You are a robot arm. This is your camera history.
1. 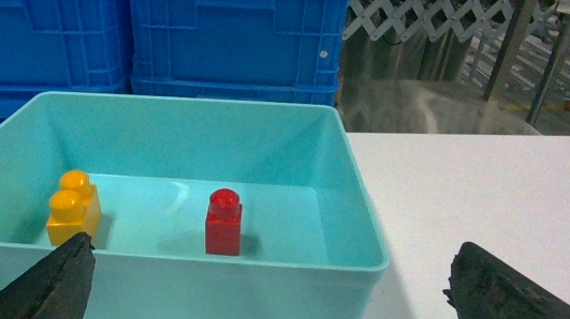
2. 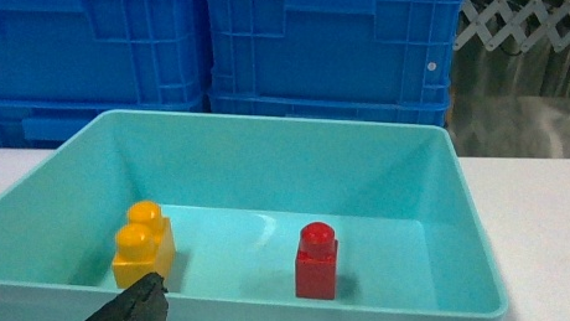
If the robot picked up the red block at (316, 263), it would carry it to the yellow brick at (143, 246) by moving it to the left in the frame.
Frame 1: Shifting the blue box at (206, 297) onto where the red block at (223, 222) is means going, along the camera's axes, 0.7 cm right, 3.0 cm up and 10.3 cm forward.
